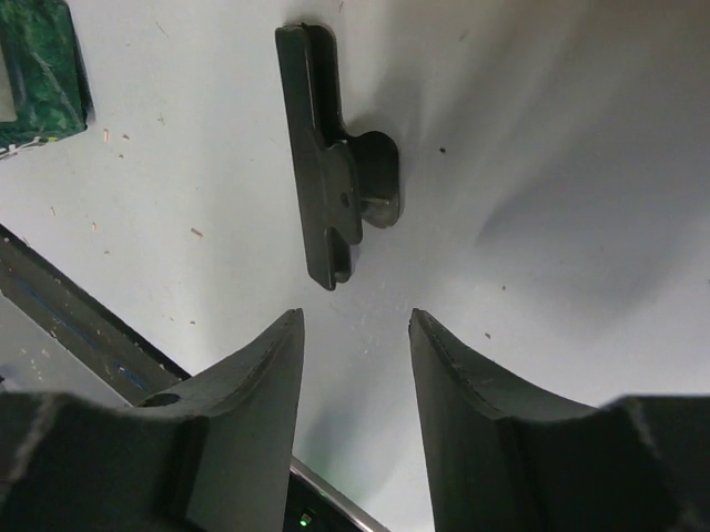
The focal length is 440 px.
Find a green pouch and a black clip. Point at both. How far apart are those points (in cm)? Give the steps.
Green pouch: pixel (46, 102), depth ≈ 21.3 cm
Black clip: pixel (346, 174), depth ≈ 14.7 cm
Difference across the image ≈ 16.0 cm
Depth difference = 21.3 − 14.7 = 6.6 cm
Straight-line distance = √(difference across the image² + depth difference²) = √(16.0² + 6.6²) = 17.3 cm
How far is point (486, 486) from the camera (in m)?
0.062
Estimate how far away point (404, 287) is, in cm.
17.9
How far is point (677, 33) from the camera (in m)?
0.099
